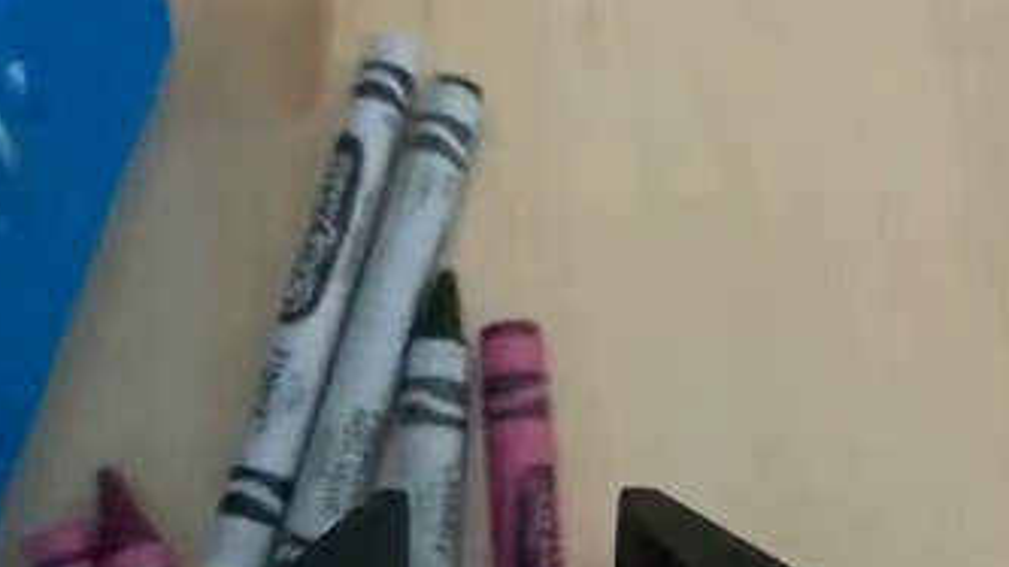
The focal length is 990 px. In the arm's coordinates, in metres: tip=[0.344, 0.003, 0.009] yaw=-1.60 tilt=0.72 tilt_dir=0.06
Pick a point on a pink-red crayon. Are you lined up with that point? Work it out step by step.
Pink-red crayon: at (525, 547)
Where the gripper would land, going straight down: (519, 542)
Offset right in the image ≈ 0.001 m
Offset up in the image ≈ 0.000 m
Image right, in the arm's axes = (cos(yaw), sin(yaw)) = (cos(-1.60), sin(-1.60)) = (-0.029, -1.000)
Image up, in the arm's axes = (-sin(yaw), cos(yaw)) = (1.000, -0.029)
Move = offset right * image right + offset up * image up = 0.001 * (-0.029, -1.000) + 0.000 * (1.000, -0.029) = (0.000, -0.001) m
Goal = tip + move = (0.344, 0.003) + (0.000, -0.001) = (0.344, 0.002) m
Distance to move = sqrt(0.000^2 + (-0.001)^2) = 0.001 m
Lined up (within 0.02 m)? 0.001 < 0.02, so yes
